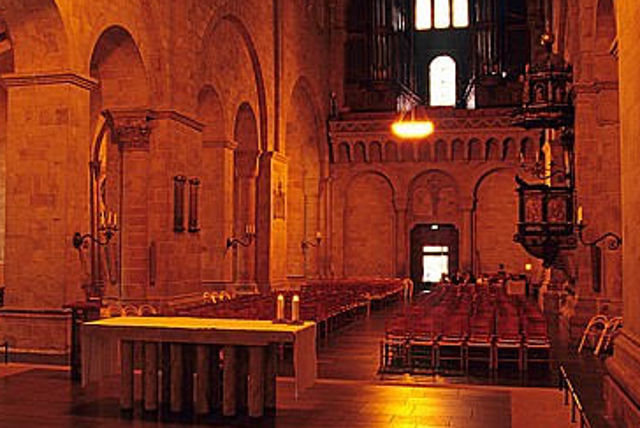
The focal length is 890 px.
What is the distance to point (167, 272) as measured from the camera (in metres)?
15.3

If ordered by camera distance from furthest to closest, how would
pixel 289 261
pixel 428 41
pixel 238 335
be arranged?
pixel 428 41, pixel 289 261, pixel 238 335

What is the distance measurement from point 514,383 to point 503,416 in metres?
2.15

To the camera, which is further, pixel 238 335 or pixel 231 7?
pixel 231 7

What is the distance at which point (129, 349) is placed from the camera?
7.64 metres

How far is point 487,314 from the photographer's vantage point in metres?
12.8

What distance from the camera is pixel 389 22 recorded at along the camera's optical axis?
31512 millimetres

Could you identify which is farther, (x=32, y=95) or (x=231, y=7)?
(x=231, y=7)

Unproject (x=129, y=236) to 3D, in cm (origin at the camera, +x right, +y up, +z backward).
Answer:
(-330, -40, -1510)

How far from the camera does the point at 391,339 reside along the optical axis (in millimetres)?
11289

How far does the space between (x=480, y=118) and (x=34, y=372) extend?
22.0m

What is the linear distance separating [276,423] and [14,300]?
6.35 metres

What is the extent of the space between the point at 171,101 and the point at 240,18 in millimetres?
4808

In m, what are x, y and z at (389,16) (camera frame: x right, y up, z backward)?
(2.41, 6.95, -31.52)

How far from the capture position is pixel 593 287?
46.6 feet

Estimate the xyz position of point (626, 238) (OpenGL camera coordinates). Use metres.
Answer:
(2.55, -0.20, -7.74)

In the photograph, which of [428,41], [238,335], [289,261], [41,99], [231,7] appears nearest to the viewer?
[238,335]

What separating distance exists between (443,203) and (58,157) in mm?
20427

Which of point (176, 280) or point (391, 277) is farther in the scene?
point (391, 277)

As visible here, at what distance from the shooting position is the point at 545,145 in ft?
57.8

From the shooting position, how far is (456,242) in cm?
3118

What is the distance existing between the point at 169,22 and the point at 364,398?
930cm

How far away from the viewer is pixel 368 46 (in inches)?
1261
